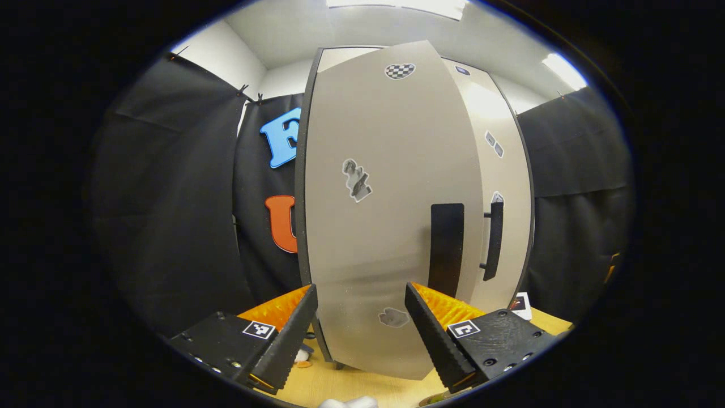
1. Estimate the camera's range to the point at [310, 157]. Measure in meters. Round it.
Somewhere near 0.28 m.
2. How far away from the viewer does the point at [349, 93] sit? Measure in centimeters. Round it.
It's about 24 cm away.
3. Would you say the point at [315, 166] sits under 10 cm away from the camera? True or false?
False
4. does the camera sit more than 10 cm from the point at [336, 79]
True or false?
True
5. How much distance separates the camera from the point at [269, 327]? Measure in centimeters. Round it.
6 cm, roughly.
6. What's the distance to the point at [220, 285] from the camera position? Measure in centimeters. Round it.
56 cm or so.
